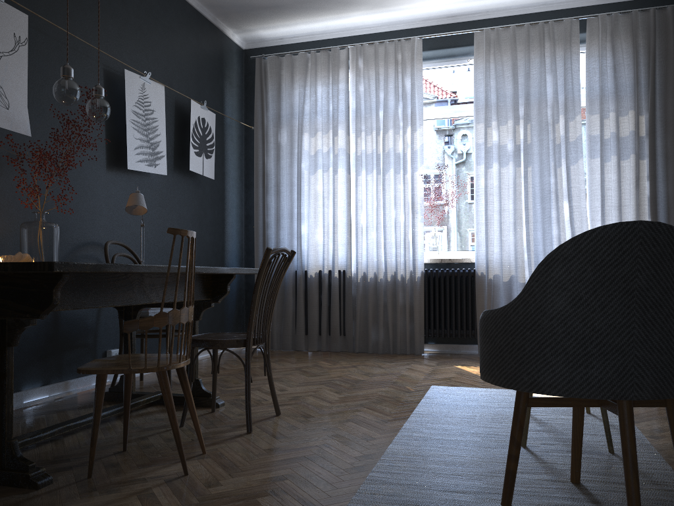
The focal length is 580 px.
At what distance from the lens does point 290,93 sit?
546cm

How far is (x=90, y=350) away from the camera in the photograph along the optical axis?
3.63m

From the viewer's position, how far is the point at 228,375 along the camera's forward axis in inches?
159

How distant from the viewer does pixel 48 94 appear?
3.33 metres

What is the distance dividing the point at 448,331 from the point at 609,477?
10.1 feet

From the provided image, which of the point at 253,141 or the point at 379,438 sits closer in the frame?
the point at 379,438

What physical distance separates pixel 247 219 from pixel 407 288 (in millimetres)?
1770

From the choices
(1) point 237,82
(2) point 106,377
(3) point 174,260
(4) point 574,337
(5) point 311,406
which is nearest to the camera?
(4) point 574,337

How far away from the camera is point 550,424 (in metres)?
2.64

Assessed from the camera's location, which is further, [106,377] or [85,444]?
[85,444]

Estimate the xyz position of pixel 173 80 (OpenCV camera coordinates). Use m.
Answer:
(-1.28, -1.42, 4.58)

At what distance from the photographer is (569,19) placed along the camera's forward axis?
4.74m

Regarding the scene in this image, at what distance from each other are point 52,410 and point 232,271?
1225 millimetres

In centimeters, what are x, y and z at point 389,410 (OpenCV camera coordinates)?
(26, 75, 295)

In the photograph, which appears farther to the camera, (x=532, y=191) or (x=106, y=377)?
(x=532, y=191)

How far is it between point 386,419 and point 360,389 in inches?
29.2

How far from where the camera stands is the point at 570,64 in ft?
15.5

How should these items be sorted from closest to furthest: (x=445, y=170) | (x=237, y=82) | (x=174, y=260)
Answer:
(x=174, y=260) < (x=445, y=170) < (x=237, y=82)

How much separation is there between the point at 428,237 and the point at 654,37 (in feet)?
7.74

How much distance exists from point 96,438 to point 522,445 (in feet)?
5.21

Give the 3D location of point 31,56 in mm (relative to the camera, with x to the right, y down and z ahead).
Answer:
(-1682, -1132, 3210)

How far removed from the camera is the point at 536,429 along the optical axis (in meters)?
2.56

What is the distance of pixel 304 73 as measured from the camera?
5.42 metres
